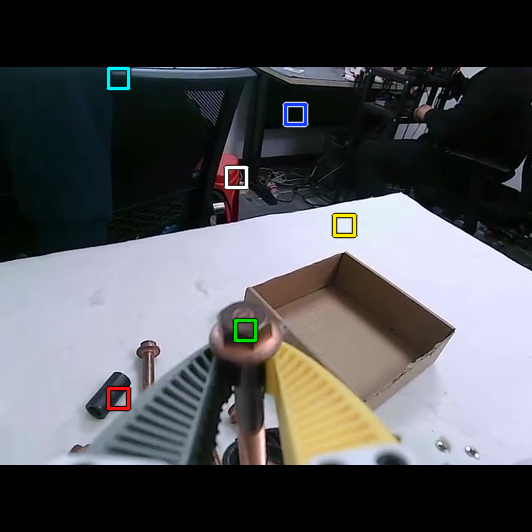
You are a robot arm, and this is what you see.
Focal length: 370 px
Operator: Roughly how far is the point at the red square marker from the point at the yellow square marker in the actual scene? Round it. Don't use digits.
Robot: Forty-three centimetres.
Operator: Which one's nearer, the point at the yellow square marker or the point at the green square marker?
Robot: The point at the green square marker.
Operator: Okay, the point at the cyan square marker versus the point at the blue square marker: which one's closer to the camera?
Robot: The point at the cyan square marker.
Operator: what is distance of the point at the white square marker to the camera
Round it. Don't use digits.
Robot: One hundred fifty-six centimetres.
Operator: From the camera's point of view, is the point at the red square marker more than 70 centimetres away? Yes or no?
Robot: No.
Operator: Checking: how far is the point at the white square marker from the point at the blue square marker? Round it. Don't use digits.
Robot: One hundred nine centimetres.
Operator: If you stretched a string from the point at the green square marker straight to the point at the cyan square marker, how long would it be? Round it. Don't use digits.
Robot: Forty-seven centimetres.
